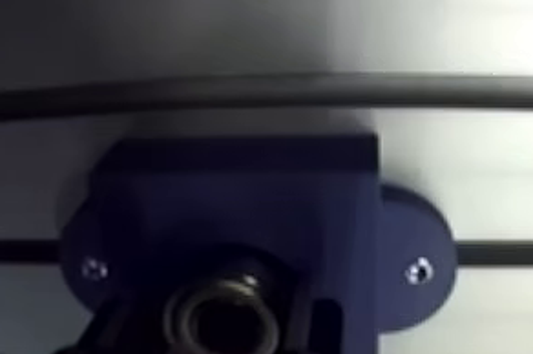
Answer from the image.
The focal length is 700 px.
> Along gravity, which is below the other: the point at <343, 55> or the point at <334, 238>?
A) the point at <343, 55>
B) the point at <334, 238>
A
